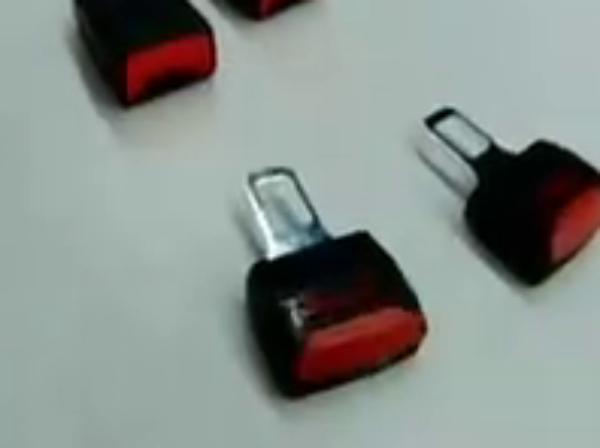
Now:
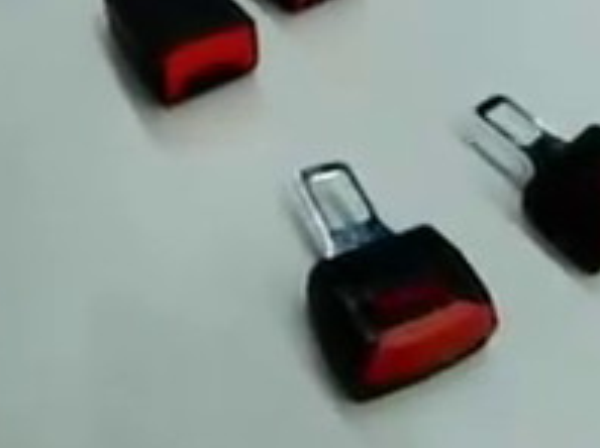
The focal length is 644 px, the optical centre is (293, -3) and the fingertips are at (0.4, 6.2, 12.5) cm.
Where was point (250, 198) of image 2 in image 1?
[201, 200]
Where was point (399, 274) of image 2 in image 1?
[334, 277]
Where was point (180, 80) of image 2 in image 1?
[139, 83]
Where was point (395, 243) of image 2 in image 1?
[332, 248]
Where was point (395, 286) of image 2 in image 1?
[330, 289]
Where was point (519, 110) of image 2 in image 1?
[469, 123]
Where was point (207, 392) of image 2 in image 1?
[149, 386]
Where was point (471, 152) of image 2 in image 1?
[418, 163]
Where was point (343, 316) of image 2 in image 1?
[279, 317]
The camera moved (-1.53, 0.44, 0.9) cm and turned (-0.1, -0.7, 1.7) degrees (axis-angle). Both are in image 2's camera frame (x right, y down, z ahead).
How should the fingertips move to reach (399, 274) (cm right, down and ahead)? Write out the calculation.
Match in image 1: (334, 277)
Lens distortion: too large to triangulate
Depth ≈ 19.0 cm
Right of the camera ≈ 3.4 cm
Down from the camera ≈ 8.8 cm
From the fingertips = (right, down, depth) − fingertips = (3.4, 8.8, 19.0) − (0.4, 6.2, 12.5) = (3.0, 2.6, 6.5) cm
Would closing now pinch that exact spot? no
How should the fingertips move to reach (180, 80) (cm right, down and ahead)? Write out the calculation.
Match in image 1: (139, 83)
Lens distortion: too large to triangulate
Depth ≈ 27.3 cm
Right of the camera = (x − centre x) × depth / focal length = (180 − 293) × 27.3 / 644 = -4.8 cm
Down from the camera = (y − centre y) × depth / focal length = (80 − (-3)) × 27.3 / 644 = 3.5 cm
From the fingertips = (right, down, depth) − fingertips = (-4.8, 3.5, 27.3) − (0.4, 6.2, 12.5) = (-5.2, -2.7, 14.8) cm
Would closing now pinch that exact spot? no
